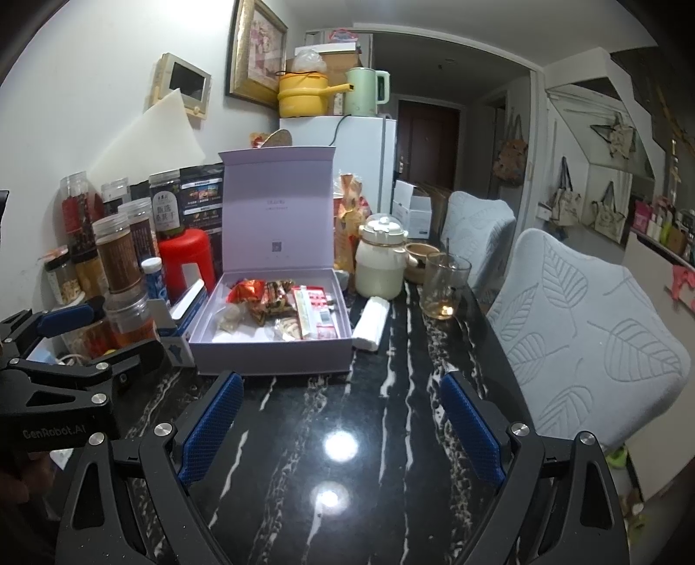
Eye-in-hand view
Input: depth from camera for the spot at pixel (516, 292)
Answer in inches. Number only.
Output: 17.8
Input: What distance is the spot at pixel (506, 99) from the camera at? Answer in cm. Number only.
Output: 162.5
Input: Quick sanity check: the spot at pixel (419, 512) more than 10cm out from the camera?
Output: Yes.
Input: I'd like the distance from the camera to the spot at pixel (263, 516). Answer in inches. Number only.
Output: 7.1
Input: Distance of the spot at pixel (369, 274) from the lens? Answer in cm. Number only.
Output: 49.8
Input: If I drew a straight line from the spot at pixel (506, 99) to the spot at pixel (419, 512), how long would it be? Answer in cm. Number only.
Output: 288.8
